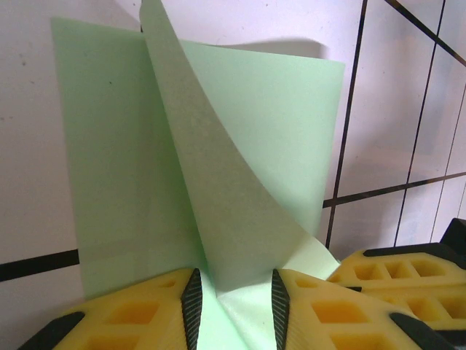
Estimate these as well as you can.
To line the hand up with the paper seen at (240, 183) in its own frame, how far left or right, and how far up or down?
right by 0.1 inches and up by 1.1 inches
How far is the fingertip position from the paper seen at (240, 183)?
1.3 inches
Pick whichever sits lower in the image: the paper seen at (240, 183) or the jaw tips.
the jaw tips
